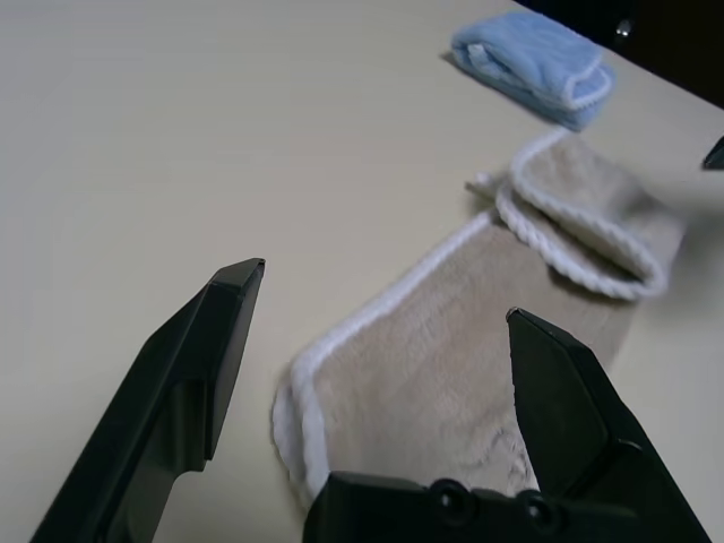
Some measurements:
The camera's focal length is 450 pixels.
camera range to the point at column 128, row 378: 3in
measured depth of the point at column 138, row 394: 3in
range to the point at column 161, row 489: 3in
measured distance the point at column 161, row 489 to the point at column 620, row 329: 11in
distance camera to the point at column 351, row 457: 7in
